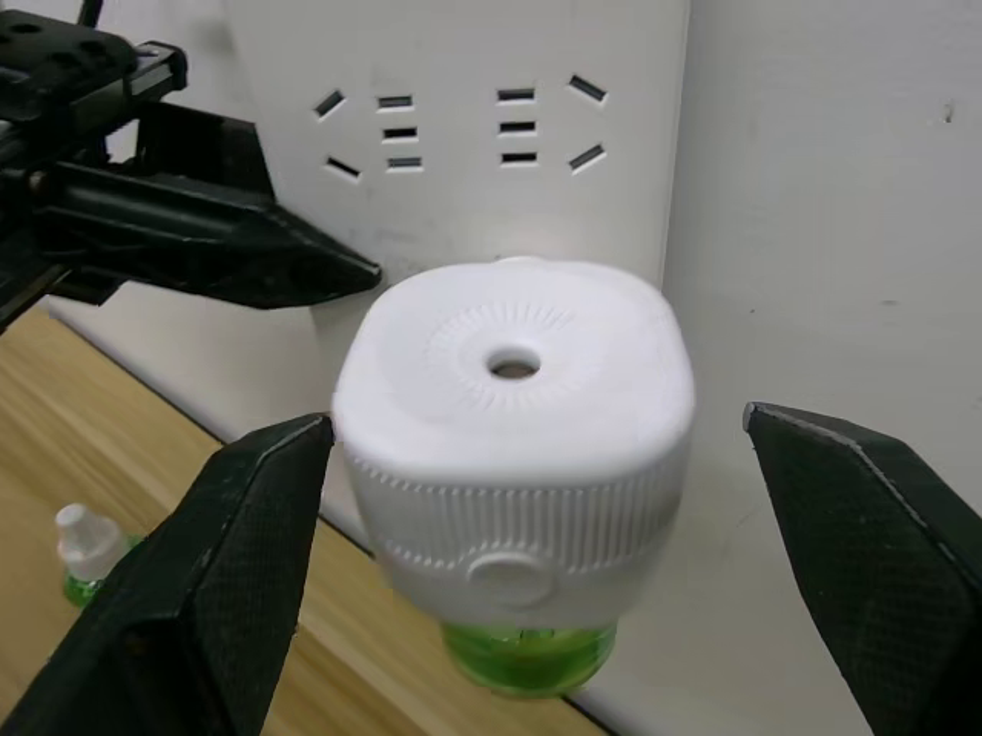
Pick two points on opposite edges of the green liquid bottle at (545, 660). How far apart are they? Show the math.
True size ~ 3.4 cm
Opposite edges: (451, 660), (604, 661)
Size in pixels = sqrt((604 - 451)**2 + (661 - 660)**2) = 153 px
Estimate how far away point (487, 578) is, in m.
0.089
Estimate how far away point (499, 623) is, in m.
0.097
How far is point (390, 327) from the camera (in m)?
0.104
